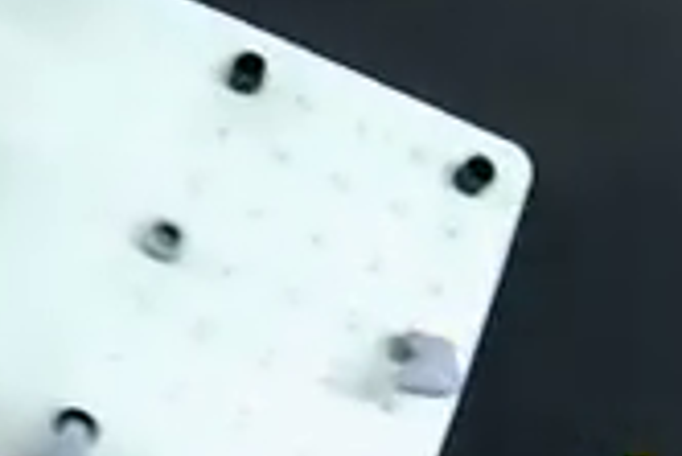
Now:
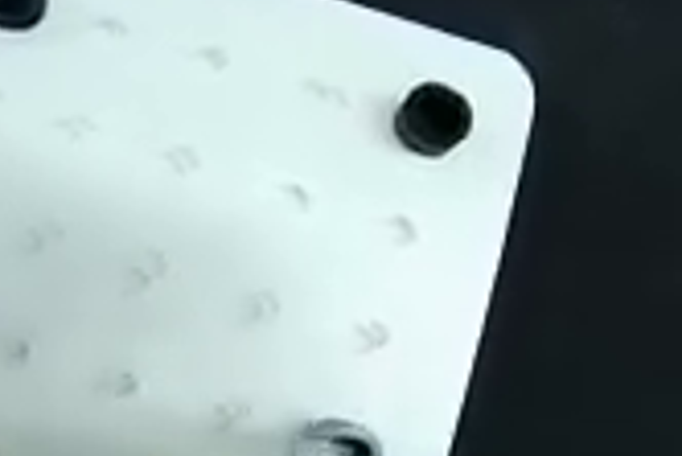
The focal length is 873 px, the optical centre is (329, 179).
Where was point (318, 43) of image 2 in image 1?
[421, 130]
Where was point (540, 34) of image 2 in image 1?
[537, 140]
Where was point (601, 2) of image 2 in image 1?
[574, 125]
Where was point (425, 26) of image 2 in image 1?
[472, 127]
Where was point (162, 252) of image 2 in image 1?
[321, 230]
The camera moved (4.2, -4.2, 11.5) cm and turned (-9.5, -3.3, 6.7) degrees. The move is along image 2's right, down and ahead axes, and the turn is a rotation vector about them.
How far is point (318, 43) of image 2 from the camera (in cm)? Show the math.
Match in image 1: (421, 130)
Lens distortion: small
Corrected for the turn = (421, 130) rotated by (9.5, 3.3, -6.7) degrees = (460, -32)
Disparity in x = 460 - 318 = 142 px
Pixels from centre = 460 - 329 = 131 px
Depth = (focal length · move right - pixels from centre · move ahead) / disparity = (873 · 4.2 - 131 · 11.5) / 142 = (3666.6 - 1506.5) / 142 = 2160.1 / 142 = 15.2 cm
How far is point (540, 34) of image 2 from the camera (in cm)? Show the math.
Match in image 1: (537, 140)
Lens distortion: small
Corrected for the turn = (537, 140) rotated by (9.5, 3.3, -6.7) degrees = (582, -37)
Disparity in y = -37 - 34 = -71 px
Pixels from centre = -37 - 179 = -216 px
Depth = (focal length · move down - pixels from centre · move ahead) / disparity = (873 · (-4.2) - (-216) · 11.5) / (-71) = (-3666.6 - (-2484)) / (-71) = -1182.6 / (-71) = 16.7 cm
